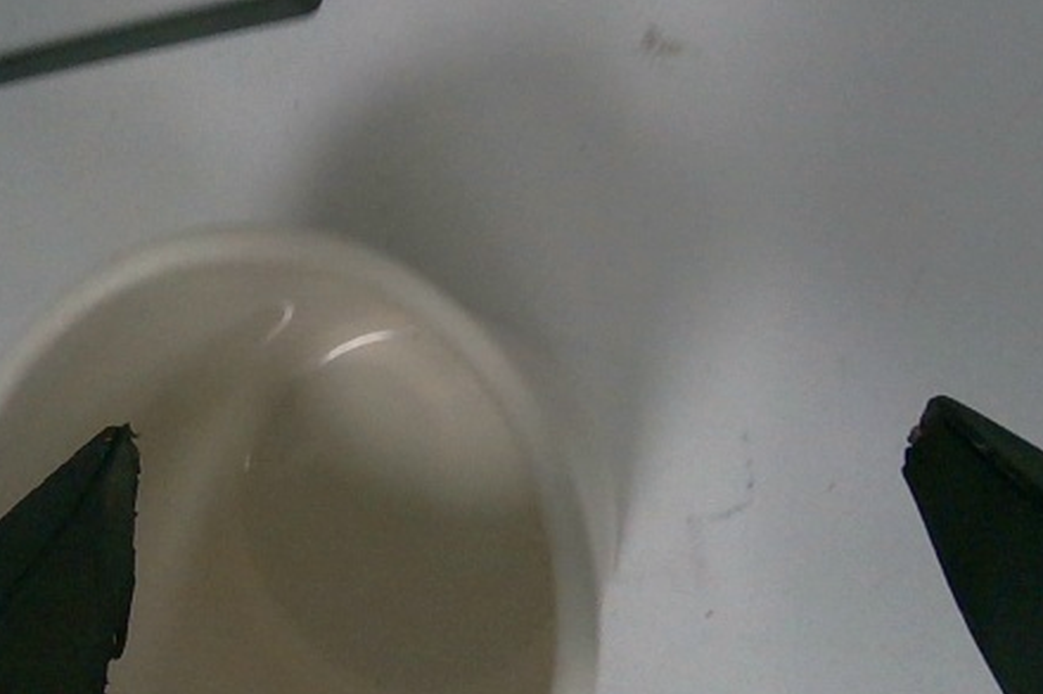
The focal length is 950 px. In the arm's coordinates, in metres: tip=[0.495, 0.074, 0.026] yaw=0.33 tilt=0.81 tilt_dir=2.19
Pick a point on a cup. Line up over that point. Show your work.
Cup: at (288, 541)
Where the gripper would land: (510, 434)
Error right in the picture ≈ -0.064 m
Error up in the picture ≈ -0.021 m
Picture right, in the arm's axes = (cos(yaw), sin(yaw)) = (cos(0.33), sin(0.33)) = (0.946, 0.324)
Picture up, in the arm's axes = (-sin(yaw), cos(yaw)) = (-0.324, 0.946)
Move = error right * picture right + error up * picture up = -0.064 * (0.946, 0.324) + (-0.021) * (-0.324, 0.946) = (-0.054, -0.041) m
Target = tip + move = (0.495, 0.074) + (-0.054, -0.041) = (0.441, 0.033) m
Length of the move = sqrt((-0.054)^2 + (-0.041)^2) = 0.068 m
Lined up to begin with (within 0.02 m)? 0.068 >= 0.02, so no
